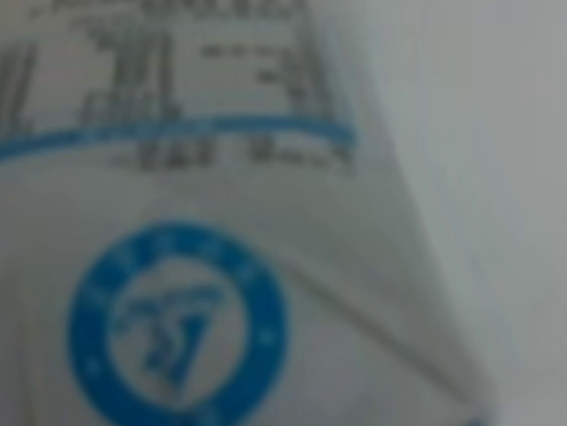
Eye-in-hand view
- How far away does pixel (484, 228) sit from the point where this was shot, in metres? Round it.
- 0.25 m
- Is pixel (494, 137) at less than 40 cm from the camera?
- yes
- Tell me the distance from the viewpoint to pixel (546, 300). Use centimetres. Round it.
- 26 cm
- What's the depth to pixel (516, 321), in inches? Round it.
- 10 in
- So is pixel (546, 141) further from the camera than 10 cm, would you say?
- yes
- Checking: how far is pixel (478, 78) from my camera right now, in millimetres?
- 241 mm
